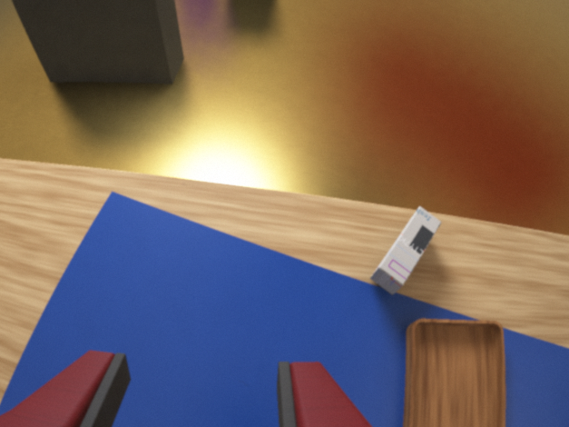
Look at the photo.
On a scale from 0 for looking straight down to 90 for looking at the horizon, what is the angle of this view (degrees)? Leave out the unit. 29
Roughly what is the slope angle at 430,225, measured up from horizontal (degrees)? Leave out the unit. 0
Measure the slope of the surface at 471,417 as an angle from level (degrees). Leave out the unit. 0
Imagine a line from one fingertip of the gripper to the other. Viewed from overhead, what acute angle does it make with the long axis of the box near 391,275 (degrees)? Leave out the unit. 50
